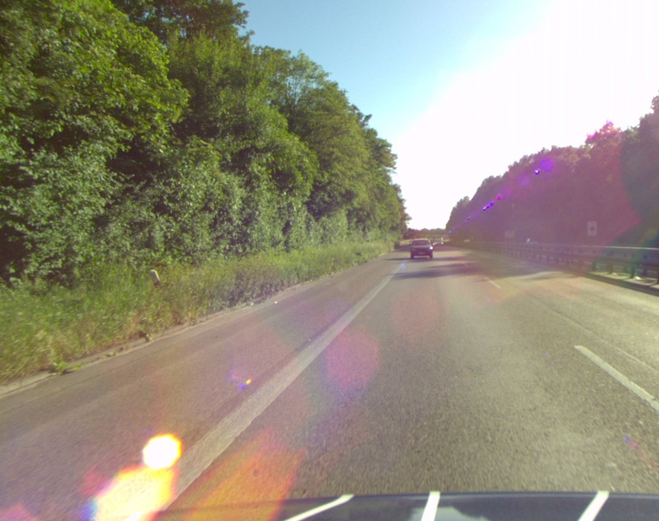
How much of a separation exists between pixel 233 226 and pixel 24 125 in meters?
10.3

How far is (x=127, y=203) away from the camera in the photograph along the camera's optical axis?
13849mm

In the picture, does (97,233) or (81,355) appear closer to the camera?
(81,355)

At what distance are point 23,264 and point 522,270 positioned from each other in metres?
18.3

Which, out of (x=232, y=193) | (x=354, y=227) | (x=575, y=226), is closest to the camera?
(x=232, y=193)

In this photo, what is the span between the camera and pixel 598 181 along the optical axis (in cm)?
5747

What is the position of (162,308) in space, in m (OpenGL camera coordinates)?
(-2.97, -0.89, -10.30)

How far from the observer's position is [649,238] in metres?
45.9

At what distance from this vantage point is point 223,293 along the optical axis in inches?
467

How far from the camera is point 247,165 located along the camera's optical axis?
2379 cm

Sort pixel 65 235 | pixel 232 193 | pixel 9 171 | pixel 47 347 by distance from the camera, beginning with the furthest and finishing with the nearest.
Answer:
pixel 232 193, pixel 65 235, pixel 9 171, pixel 47 347

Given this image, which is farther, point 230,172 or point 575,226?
point 575,226

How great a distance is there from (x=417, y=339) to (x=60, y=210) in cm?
838

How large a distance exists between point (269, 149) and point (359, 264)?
11866 mm

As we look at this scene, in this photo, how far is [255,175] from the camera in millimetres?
21987

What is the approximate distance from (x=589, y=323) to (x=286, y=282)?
9.71 meters

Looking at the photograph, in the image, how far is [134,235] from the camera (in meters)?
14.9

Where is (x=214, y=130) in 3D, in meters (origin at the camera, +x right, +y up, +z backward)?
(-3.68, 4.44, -18.07)

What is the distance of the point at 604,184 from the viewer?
56494 millimetres

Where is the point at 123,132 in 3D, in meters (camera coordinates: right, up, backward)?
(-4.73, 3.10, -13.21)

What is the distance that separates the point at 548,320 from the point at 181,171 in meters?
11.7

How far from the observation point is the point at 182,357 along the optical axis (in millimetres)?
8179

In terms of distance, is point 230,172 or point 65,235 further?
point 230,172
